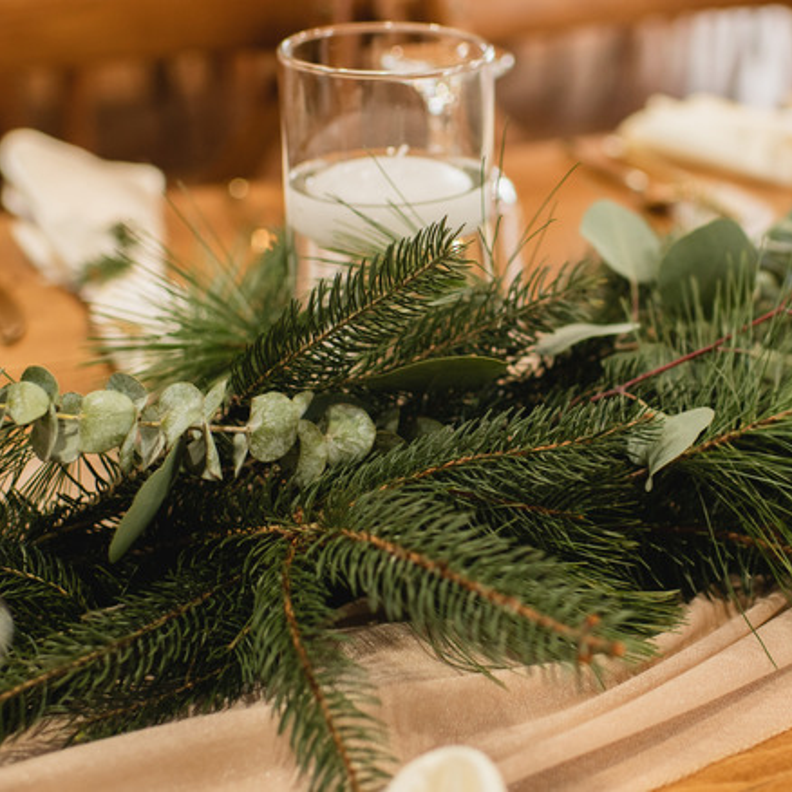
**Question:** The pine branch at (481, 588) — depth? Answer in cm.
**Answer:** Looks like 68.0 cm.

**Question:** Quick check: how far is the red stem at (756, 320) from the folded napkin at (747, 138)? Answer in cm.
**Answer:** It's about 62.1 cm.

**Question:** the depth at the folded napkin at (747, 138)? Answer in cm.
**Answer:** It's roughly 144.2 cm from the lens.

